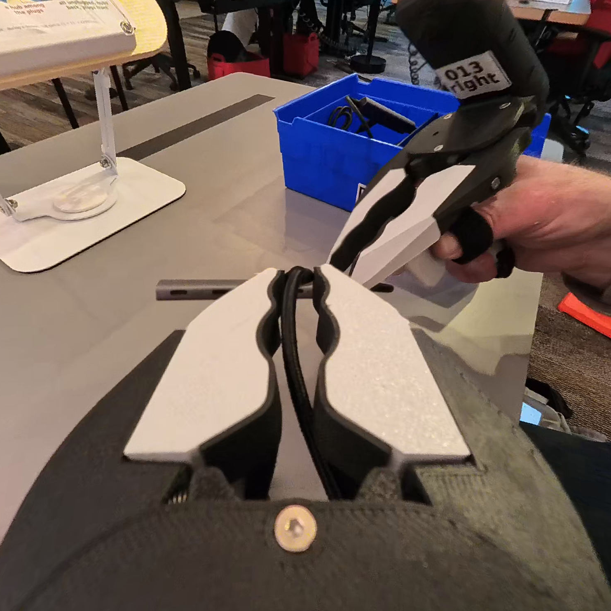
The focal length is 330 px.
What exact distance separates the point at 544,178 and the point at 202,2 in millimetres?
2645

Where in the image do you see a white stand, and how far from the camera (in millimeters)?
(73, 219), 394 millimeters

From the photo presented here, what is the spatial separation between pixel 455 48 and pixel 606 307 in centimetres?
22.8

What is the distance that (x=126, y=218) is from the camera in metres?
0.40

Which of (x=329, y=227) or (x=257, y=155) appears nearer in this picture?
(x=329, y=227)

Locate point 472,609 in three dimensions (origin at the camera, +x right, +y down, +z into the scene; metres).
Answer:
(0.021, 0.038, 0.043)

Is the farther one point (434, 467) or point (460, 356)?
point (460, 356)

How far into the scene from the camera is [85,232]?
1.248 ft

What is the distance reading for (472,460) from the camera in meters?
0.06

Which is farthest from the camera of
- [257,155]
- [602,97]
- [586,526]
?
[602,97]

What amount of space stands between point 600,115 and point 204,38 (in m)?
4.28

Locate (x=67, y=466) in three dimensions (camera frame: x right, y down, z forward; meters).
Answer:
(-0.044, 0.029, 0.060)

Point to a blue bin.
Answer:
(326, 155)

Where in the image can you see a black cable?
[290,332]

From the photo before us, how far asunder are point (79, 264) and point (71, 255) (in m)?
0.02

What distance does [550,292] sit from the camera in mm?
1371

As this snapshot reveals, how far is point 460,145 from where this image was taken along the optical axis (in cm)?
20.1

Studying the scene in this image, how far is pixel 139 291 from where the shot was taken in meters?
0.33

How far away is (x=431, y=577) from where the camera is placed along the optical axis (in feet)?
0.15

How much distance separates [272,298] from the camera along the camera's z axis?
109 millimetres
